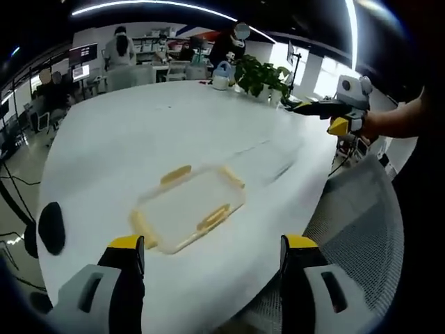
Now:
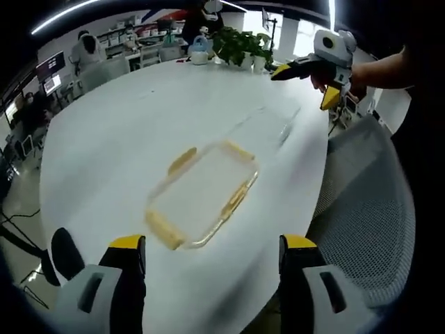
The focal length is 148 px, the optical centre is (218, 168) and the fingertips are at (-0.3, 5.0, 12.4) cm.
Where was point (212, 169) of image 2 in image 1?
[202, 188]
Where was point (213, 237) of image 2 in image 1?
[185, 248]
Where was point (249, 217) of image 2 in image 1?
[225, 238]
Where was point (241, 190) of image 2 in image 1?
[220, 211]
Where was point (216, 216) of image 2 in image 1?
[194, 229]
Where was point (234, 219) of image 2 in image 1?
[211, 236]
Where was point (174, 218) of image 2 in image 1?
[156, 222]
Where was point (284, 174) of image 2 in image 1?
[271, 206]
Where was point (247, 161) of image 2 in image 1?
[237, 188]
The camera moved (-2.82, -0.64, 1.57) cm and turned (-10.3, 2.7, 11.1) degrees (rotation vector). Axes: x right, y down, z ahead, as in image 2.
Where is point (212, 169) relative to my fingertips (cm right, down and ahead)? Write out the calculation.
In image 1: (202, 188)
Lens distortion: small
Without the rotation = (202, 188) rotated by (10.3, -2.7, -11.1) degrees = (197, 165)
Disparity in x = 197 - 212 = -15 px
Pixels from centre = 197 - 218 = -21 px
Depth = (focal length * move right - pixels from centre * move ahead) / disparity = (148 * (-2.82) - (-21) * 1.57) / (-15) = (-417.36 - (-32.97)) / (-15) = -384.39 / (-15) = 25.6 cm
Right of the camera = (x - centre x) * depth / focal length = (212 - 218) * 25.6 / 148 = -1.0 cm
Down from the camera = (y - centre y) * depth / focal length = (169 - 168) * 25.6 / 148 = 0.2 cm
Offset = (right, down, depth) - fingertips = (-1.0, 0.2, 25.6) - (-0.3, 5.0, 12.4) = (-0.7, -4.8, 13.2) cm
Would the fingertips close on that exact spot? no
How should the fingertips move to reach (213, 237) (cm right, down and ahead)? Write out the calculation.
In image 1: (185, 248)
Lens distortion: significant, but it mostly cancels in the depth
Without the rotation = (185, 248) rotated by (10.3, -2.7, -11.1) degrees = (193, 222)
Disparity in x = 193 - 213 = -20 px
Pixels from centre = 193 - 218 = -25 px
Depth = (focal length * move right - pixels from centre * move ahead) / disparity = (148 * (-2.82) - (-25) * 1.57) / (-20) = (-417.36 - (-39.25)) / (-20) = -378.11 / (-20) = 18.9 cm
Right of the camera ~ -0.7 cm
Down from the camera ~ 9.6 cm
Offset = (right, down, depth) - fingertips = (-0.7, 9.6, 18.9) - (-0.3, 5.0, 12.4) = (-0.4, 4.6, 6.5) cm
Would the fingertips close on that exact spot? no
